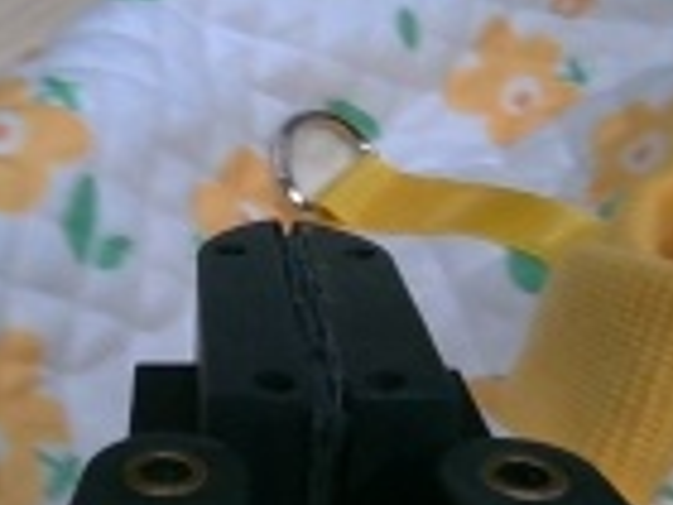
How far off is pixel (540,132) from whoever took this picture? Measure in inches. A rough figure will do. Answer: About 8in
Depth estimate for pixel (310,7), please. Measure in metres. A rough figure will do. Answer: About 0.20m
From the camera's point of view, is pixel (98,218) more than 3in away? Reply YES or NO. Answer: YES
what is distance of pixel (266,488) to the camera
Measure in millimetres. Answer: About 78mm
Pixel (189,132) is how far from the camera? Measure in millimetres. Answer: About 178mm
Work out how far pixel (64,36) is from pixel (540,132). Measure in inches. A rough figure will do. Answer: About 4in
